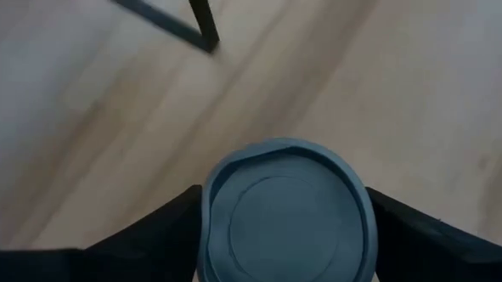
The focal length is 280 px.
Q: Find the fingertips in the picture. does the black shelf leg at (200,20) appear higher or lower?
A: The black shelf leg at (200,20) is higher in the picture.
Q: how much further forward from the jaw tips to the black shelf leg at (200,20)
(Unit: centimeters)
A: About 7.4 centimeters along the axis.
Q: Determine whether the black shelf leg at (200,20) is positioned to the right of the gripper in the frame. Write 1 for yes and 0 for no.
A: 0
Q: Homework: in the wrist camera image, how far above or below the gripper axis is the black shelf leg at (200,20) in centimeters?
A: Nudge it 7.4 centimeters up.
